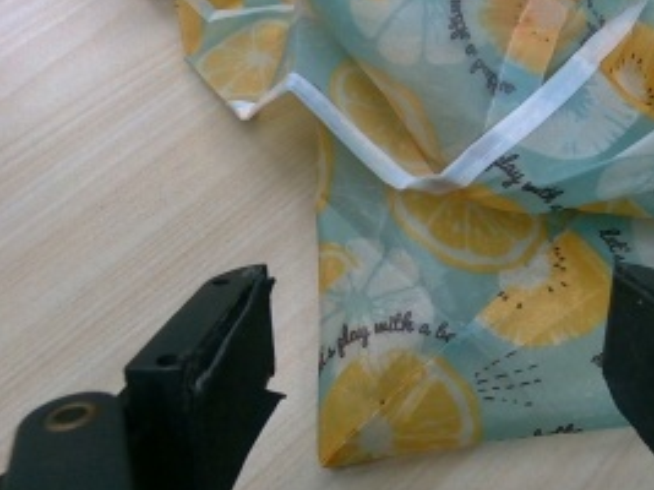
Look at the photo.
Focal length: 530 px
Does the camera see point (451, 40) from a shorter distance than point (331, 236)?
Options: No | Yes
Yes
Find the depth of point (628, 439).
Options: 26.8 cm | 13.9 cm
13.9 cm
How far into the scene is point (447, 432), counting from the camera?
Options: 6.7 cm | 13.5 cm | 27.0 cm
13.5 cm
